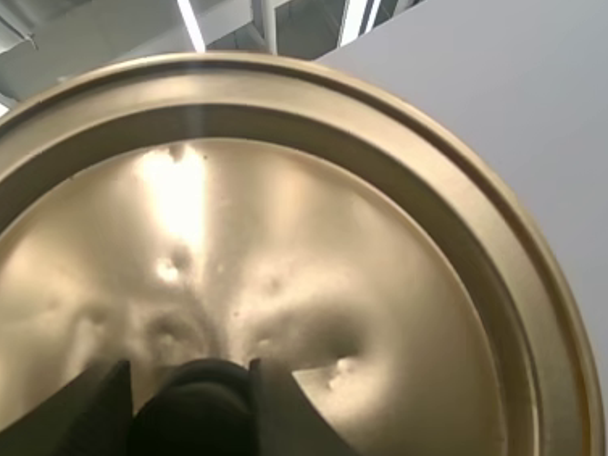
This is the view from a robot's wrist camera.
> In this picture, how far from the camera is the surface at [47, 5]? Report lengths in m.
2.133 m
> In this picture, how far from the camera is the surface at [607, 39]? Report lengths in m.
0.400 m
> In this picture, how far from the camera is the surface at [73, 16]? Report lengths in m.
2.449 m
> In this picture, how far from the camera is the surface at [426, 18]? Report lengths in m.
0.406 m
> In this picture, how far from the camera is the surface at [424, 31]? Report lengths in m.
0.404 m
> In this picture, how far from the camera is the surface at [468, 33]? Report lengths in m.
0.404 m
